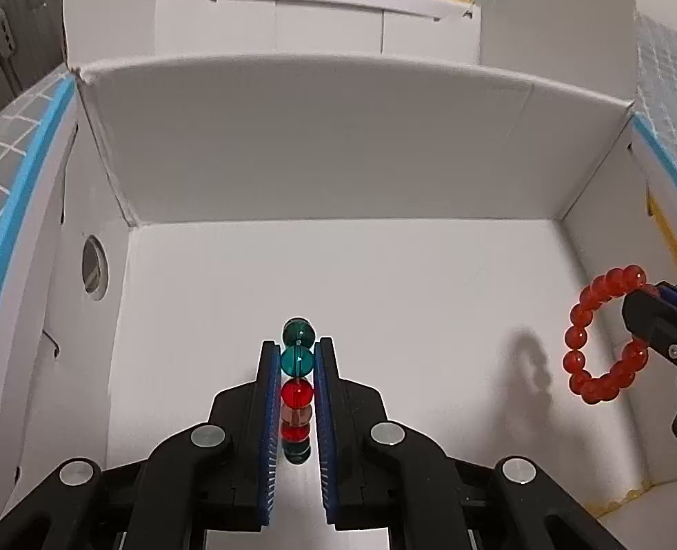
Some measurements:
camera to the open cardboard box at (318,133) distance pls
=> Maybe 21.0 cm.
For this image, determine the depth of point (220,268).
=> It's about 24.2 cm away.
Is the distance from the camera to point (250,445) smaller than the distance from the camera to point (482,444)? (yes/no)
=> Yes.
